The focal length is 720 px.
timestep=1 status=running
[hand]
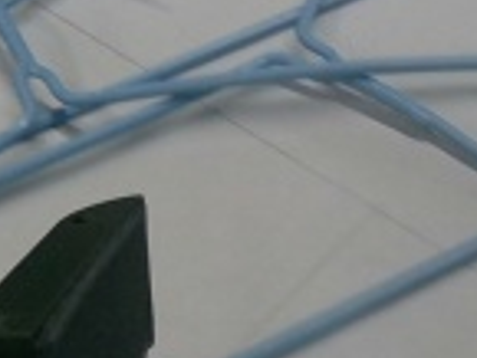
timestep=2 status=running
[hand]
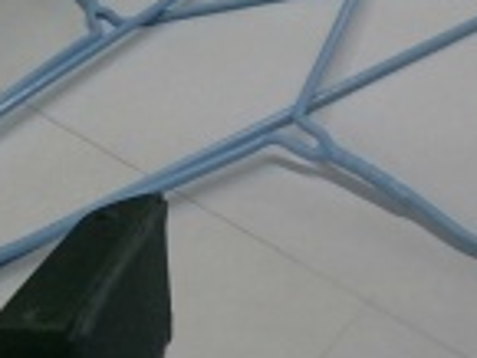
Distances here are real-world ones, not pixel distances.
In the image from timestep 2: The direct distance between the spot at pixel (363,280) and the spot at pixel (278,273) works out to twenty-six millimetres.
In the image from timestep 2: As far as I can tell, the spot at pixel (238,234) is two hundred twenty-seven millimetres from the camera.
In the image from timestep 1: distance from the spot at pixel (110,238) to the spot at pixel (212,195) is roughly one hundred fifteen millimetres
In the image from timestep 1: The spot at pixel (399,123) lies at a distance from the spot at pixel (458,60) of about thirty-one millimetres.
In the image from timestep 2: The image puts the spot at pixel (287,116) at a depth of two hundred fifty-nine millimetres.
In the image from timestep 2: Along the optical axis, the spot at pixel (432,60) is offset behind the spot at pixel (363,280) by sixty-five millimetres.
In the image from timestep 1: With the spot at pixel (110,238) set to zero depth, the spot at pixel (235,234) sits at one hundred four millimetres.
